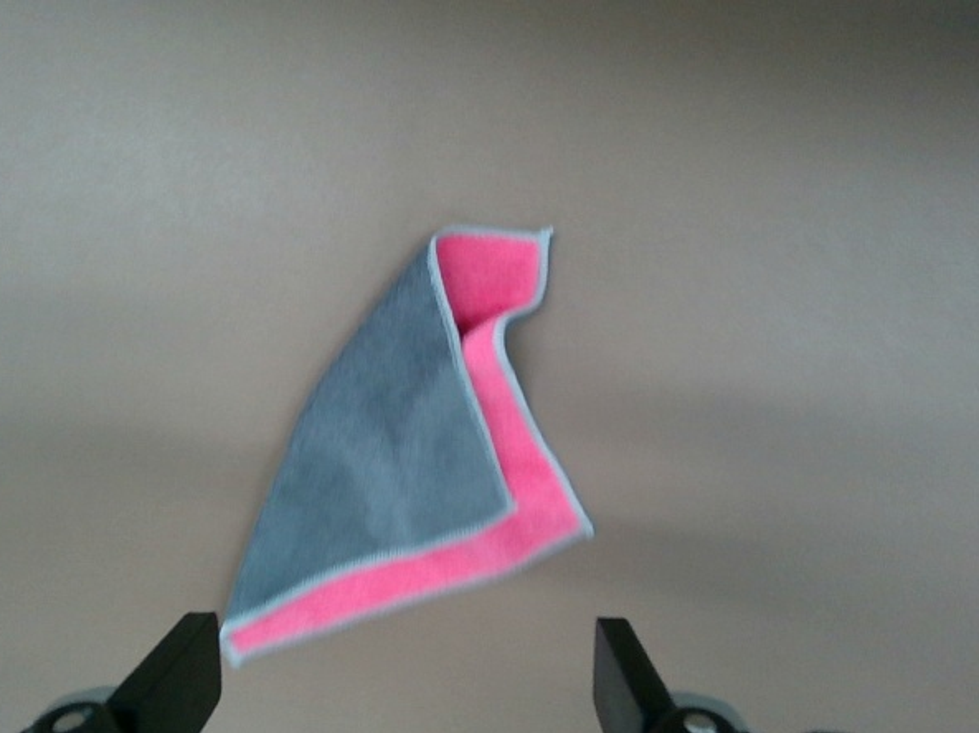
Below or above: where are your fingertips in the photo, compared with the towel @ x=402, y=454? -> In the photo, the fingertips are below the towel @ x=402, y=454.
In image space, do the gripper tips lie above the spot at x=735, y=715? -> Yes.
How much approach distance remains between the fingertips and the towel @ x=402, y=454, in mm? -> 198 millimetres in the pointing direction.
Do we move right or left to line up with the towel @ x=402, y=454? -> From what I can see, left.
